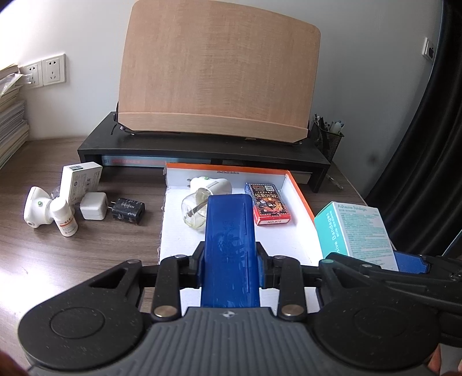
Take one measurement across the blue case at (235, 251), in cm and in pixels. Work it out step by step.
Real size ≈ 3.0 cm
Opposite edges: (204, 251), (256, 251)
Size in the image = 256 - 204 = 52 px
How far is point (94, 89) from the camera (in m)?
0.421
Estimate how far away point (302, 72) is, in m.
0.366
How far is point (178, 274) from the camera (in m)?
0.086
